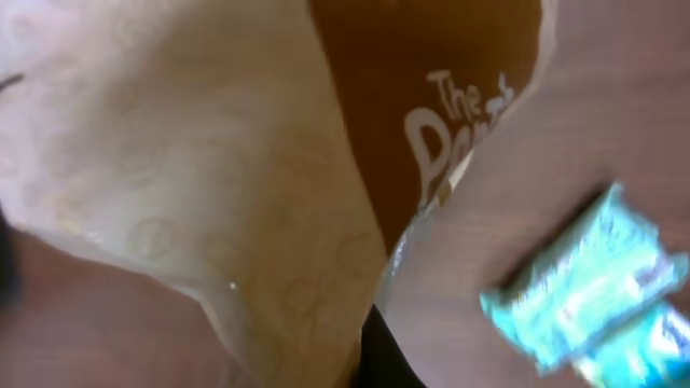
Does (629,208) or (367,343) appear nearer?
(367,343)

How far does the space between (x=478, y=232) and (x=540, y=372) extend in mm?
134

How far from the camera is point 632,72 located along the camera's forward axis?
224mm

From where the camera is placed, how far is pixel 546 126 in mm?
239

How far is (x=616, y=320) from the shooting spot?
24.2 centimetres

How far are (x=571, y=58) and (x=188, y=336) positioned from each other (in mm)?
386

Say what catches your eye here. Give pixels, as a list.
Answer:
- bag (216, 162)

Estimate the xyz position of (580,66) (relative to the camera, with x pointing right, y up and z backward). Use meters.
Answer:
(0.154, 0.084, -0.227)

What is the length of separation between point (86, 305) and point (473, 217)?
36.9cm

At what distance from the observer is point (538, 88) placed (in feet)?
0.769

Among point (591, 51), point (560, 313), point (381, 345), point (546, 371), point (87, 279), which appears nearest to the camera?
point (381, 345)

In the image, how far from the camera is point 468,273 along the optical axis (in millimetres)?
273

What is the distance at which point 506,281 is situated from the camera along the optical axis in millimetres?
270

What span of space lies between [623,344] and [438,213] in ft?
0.502

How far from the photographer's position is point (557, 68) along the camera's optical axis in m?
0.230

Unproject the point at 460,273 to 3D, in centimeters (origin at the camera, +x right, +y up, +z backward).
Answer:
(9.0, -6.1, -27.4)

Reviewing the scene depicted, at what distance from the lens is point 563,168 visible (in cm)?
24.4

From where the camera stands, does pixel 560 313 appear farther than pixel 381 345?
Yes
